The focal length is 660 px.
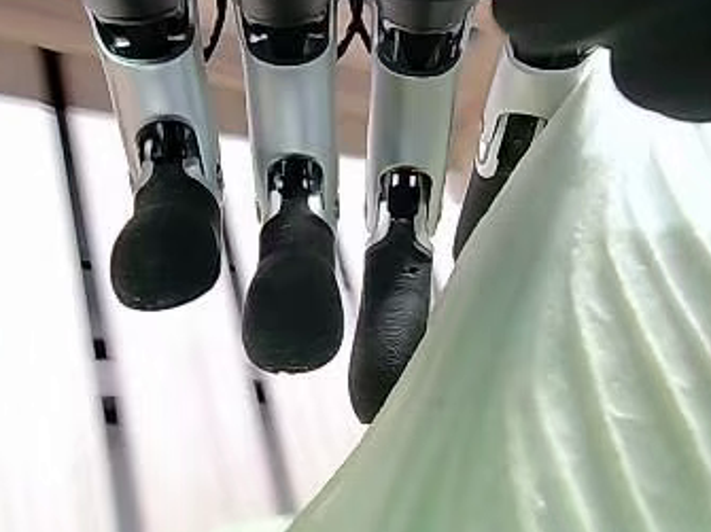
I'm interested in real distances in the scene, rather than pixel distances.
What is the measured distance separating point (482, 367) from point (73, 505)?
0.26m

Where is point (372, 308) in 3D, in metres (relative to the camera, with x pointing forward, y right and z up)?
(0.126, 0.003, -0.008)

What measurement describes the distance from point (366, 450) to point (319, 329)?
0.02 m

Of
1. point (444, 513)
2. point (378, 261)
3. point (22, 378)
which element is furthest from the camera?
point (22, 378)

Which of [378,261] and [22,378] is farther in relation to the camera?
[22,378]

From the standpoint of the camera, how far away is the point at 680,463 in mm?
112

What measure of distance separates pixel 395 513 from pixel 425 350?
0.03m

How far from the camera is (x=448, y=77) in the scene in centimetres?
13.4

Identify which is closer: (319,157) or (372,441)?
(372,441)

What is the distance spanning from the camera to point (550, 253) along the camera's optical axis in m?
0.12

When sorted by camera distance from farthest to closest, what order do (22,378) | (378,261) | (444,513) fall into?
(22,378), (378,261), (444,513)

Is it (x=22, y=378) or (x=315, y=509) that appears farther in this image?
(x=22, y=378)

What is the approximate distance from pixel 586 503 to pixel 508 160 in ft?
0.21

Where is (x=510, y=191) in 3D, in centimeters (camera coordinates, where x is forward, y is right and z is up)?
(12.1, 2.8, 1.3)

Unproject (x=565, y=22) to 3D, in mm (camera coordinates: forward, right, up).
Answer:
(71, 22, 25)

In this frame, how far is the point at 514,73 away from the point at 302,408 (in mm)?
299

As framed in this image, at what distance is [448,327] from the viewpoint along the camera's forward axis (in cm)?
10.4

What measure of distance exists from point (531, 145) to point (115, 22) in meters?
0.07

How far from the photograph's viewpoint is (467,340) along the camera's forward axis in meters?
0.10

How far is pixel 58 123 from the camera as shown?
0.37 meters

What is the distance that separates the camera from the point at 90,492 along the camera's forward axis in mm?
300

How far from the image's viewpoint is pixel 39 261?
0.33 meters

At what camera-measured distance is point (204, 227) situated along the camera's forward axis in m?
0.12
